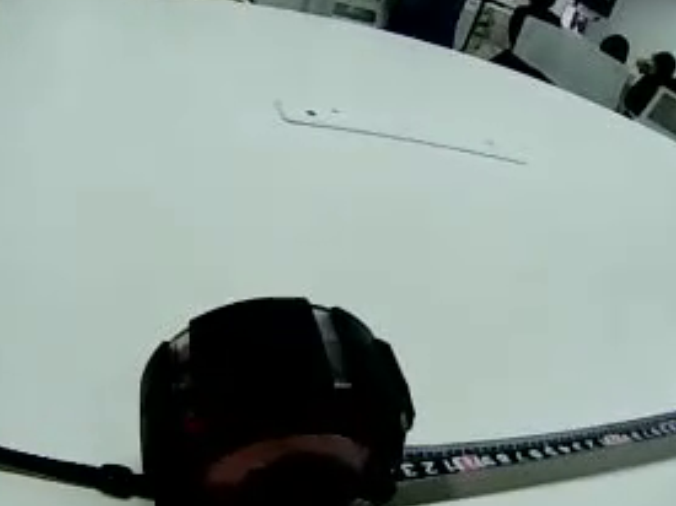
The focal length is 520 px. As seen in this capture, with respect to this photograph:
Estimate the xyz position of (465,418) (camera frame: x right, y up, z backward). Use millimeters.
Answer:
(63, -82, -242)

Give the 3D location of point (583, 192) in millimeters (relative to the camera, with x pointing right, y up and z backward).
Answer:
(304, 82, -594)

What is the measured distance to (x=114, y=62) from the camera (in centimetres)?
50.5

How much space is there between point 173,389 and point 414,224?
274mm

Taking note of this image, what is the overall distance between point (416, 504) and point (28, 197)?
284mm

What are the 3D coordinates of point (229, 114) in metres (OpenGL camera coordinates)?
(-0.099, 0.128, -0.458)

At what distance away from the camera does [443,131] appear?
0.59 metres

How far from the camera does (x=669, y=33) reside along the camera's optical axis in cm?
521.7

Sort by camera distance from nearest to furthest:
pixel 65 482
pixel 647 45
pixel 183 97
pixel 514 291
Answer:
pixel 65 482 → pixel 514 291 → pixel 183 97 → pixel 647 45

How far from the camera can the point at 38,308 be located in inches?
8.71

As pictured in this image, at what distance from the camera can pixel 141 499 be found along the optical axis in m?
0.17

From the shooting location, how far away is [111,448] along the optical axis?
17.8 cm

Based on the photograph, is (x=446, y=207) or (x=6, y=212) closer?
(x=6, y=212)

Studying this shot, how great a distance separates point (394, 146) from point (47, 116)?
32.4cm

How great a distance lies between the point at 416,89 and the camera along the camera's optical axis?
2.325ft

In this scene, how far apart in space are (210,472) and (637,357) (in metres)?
0.33

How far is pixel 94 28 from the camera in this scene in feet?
1.98

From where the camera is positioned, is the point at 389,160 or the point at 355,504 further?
the point at 389,160

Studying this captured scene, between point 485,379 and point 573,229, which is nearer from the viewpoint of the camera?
point 485,379

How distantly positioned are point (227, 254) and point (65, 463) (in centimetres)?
15.6

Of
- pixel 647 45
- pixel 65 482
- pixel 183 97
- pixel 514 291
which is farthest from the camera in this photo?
pixel 647 45

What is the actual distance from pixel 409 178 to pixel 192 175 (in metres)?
0.19

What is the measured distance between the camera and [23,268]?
0.24 meters
